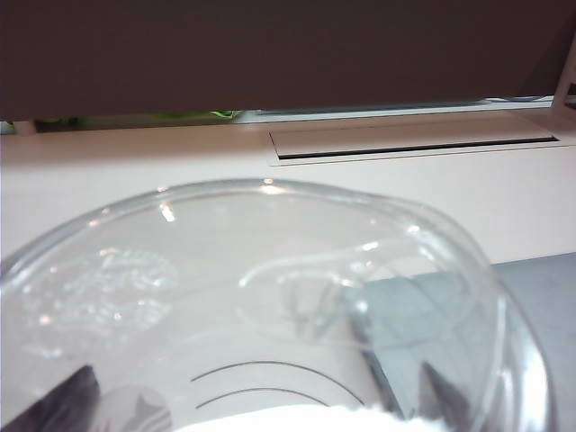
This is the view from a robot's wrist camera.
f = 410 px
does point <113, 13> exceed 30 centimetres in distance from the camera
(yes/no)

Yes

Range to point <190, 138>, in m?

Approx. 0.532 metres

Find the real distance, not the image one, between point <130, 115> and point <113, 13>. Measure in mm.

Approx. 129 millimetres

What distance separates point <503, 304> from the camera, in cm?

Approx. 24.7 centimetres

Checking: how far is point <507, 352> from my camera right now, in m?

Approx. 0.217 metres

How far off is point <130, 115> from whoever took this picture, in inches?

Approx. 22.1 inches

